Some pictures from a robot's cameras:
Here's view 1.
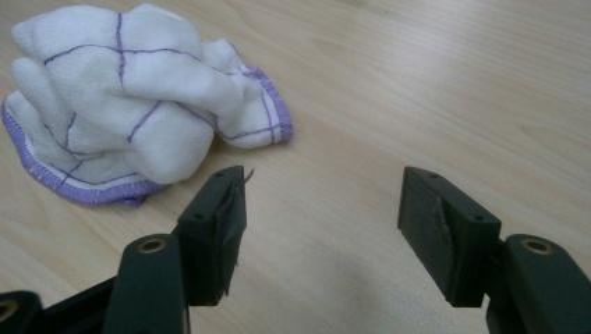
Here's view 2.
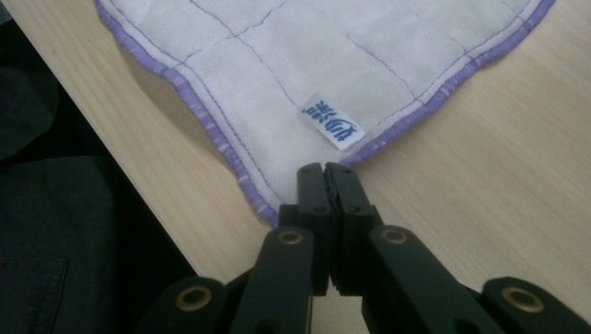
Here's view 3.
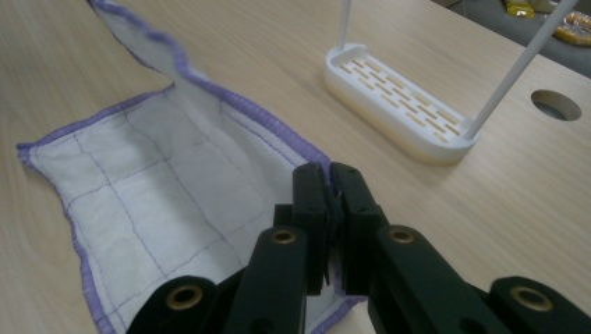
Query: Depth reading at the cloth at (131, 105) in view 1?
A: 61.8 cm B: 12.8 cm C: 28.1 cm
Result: B: 12.8 cm
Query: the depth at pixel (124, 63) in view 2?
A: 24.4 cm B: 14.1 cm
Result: B: 14.1 cm
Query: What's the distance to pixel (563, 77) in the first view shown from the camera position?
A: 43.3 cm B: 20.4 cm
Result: B: 20.4 cm
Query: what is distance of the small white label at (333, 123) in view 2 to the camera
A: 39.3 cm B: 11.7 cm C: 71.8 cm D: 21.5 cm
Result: B: 11.7 cm
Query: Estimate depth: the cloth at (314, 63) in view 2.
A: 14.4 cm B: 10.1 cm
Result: A: 14.4 cm
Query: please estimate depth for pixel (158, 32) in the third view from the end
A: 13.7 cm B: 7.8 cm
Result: A: 13.7 cm
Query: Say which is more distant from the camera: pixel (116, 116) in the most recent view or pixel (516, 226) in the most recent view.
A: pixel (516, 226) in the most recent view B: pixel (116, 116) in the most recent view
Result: B: pixel (116, 116) in the most recent view
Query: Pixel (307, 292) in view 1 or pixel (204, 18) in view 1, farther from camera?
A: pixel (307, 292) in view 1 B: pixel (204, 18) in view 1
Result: B: pixel (204, 18) in view 1
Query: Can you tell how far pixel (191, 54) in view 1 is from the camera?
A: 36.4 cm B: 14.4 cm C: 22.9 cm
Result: B: 14.4 cm
